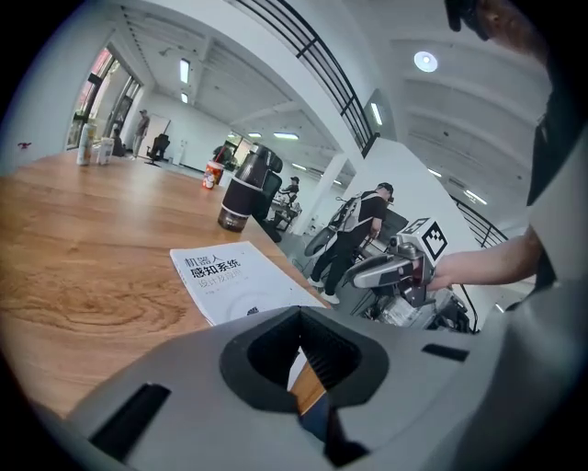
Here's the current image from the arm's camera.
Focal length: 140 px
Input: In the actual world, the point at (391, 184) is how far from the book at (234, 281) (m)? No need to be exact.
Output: About 3.95m, straight-line.
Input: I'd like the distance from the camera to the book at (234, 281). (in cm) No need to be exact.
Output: Estimated at 22cm.
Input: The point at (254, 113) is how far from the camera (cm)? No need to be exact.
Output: The camera is 326cm from the point at (254, 113).
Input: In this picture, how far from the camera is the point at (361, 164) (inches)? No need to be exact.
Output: Looks like 140in.
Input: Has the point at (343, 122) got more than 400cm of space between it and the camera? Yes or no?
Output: No
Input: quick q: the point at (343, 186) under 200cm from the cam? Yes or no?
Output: No
